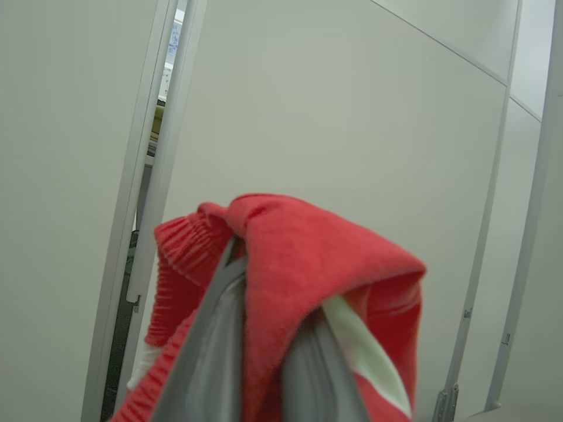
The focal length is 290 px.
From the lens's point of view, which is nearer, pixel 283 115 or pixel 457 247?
pixel 283 115

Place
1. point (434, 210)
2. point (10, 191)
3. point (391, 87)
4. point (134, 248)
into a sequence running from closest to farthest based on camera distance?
point (10, 191)
point (134, 248)
point (391, 87)
point (434, 210)

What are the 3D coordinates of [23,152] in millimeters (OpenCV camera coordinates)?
(-387, -89, 399)

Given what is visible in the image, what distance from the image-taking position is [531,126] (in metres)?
0.928

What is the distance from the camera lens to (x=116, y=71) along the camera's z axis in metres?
0.449

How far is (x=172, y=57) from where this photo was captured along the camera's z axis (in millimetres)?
483

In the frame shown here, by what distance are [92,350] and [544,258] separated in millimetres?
1125

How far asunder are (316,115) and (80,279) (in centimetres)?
55.8

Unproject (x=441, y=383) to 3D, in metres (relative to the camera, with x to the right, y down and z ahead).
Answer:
(0.551, 0.593, 0.999)

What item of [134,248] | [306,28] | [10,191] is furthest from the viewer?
[306,28]

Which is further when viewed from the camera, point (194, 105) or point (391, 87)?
point (391, 87)

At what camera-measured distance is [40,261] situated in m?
0.426

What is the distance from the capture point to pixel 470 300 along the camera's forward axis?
962mm

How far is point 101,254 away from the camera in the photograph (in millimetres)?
472

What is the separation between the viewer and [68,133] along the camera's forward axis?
1.401ft

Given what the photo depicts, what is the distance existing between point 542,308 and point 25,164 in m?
1.223

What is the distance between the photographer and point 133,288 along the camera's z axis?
1.668 feet

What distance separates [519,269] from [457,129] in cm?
44.7

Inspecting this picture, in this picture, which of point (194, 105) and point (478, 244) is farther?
point (478, 244)

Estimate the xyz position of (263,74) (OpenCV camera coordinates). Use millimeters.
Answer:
(-37, -271, 566)

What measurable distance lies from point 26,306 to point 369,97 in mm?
796

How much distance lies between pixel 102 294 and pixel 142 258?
0.288ft

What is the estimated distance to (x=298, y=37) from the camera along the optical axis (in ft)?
1.940
